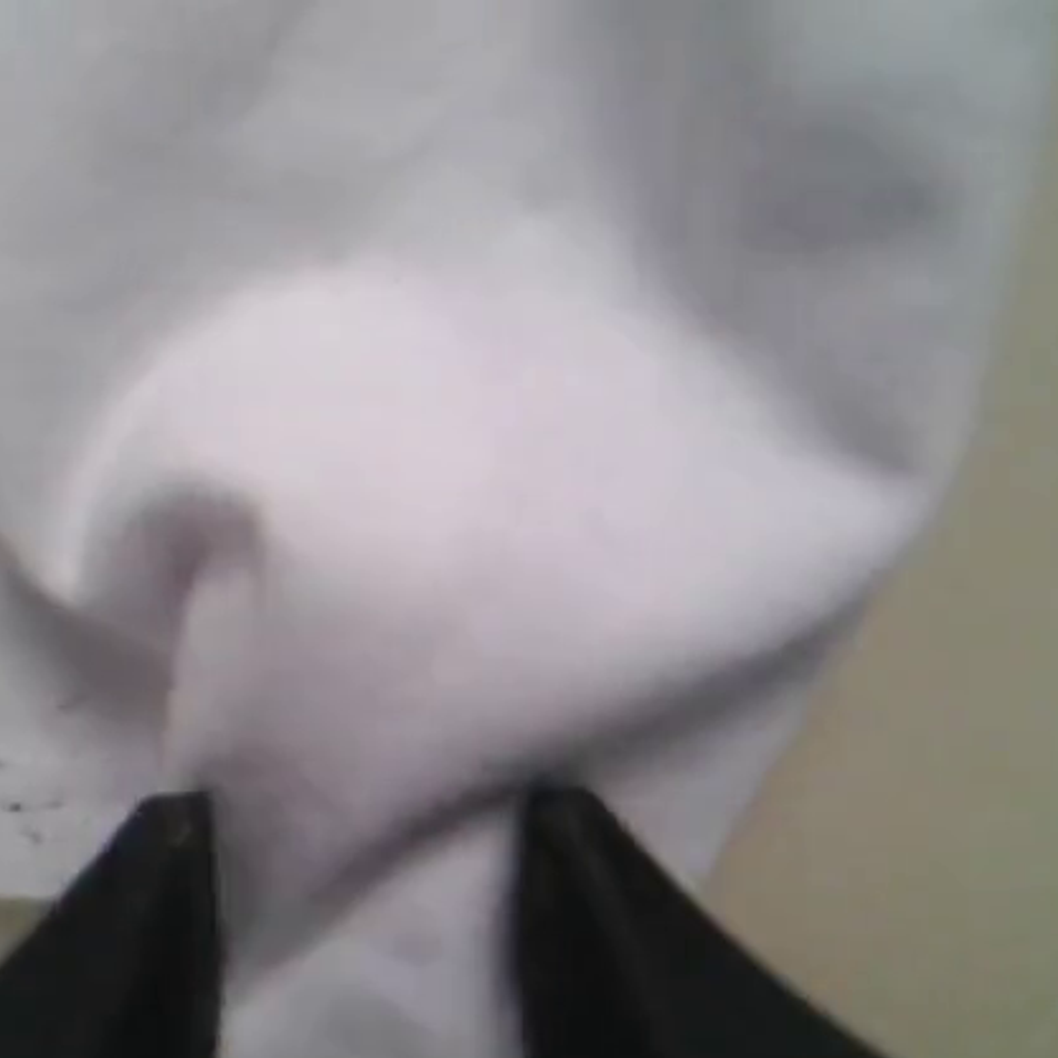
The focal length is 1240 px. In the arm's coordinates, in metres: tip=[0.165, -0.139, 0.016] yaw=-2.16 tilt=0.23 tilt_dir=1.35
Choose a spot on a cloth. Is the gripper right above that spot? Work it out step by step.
Cloth: at (716, 546)
Spot straight below the gripper: (380, 860)
Error right in the image ≈ 0.028 m
Error up in the image ≈ 0.032 m
Image right, in the arm's axes = (cos(yaw), sin(yaw)) = (cos(-2.16), sin(-2.16)) = (-0.556, -0.831)
Image up, in the arm's axes = (-sin(yaw), cos(yaw)) = (0.831, -0.556)
Move = error right · image right + error up · image up = 0.028 · (-0.556, -0.831) + 0.032 · (0.831, -0.556) = (0.011, -0.041) m
Target = tip + move = (0.165, -0.139) + (0.011, -0.041) = (0.176, -0.180) m
Distance to move = √(0.011² + (-0.041)²) = 0.042 m
Lined up (within 0.02 m)? 0.042 ≥ 0.02, so no
